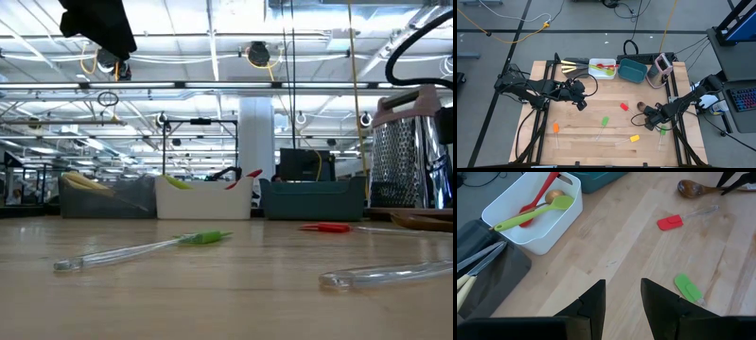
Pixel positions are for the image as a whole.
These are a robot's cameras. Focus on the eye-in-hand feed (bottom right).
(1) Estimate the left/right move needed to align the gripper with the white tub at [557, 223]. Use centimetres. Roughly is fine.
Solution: Left 12 centimetres.
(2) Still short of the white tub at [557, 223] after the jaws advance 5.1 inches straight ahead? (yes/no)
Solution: Yes.
